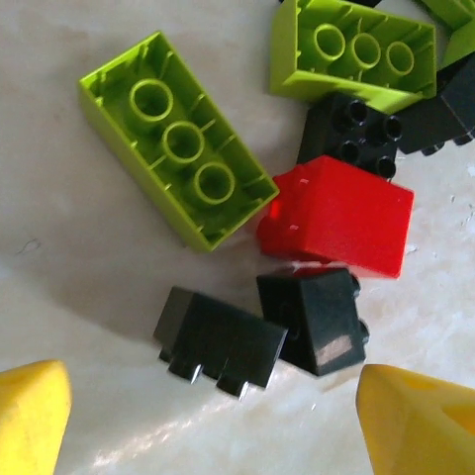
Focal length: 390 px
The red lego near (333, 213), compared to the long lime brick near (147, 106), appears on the right side in the image.
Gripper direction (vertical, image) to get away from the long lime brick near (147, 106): down.
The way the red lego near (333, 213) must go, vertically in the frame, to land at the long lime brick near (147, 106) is up.
